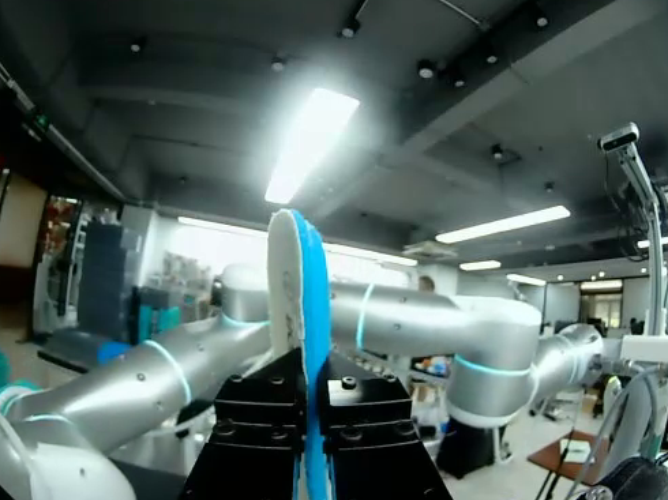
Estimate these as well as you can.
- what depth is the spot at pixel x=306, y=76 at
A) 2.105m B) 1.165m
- A)
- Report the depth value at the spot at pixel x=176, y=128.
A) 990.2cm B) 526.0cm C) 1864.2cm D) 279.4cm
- D)
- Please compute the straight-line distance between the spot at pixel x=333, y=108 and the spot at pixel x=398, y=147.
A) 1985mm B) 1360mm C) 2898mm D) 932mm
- D)
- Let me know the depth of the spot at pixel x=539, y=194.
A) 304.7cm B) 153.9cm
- A)
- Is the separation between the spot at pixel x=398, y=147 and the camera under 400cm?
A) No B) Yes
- B)
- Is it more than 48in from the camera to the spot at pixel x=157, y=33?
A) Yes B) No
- A)
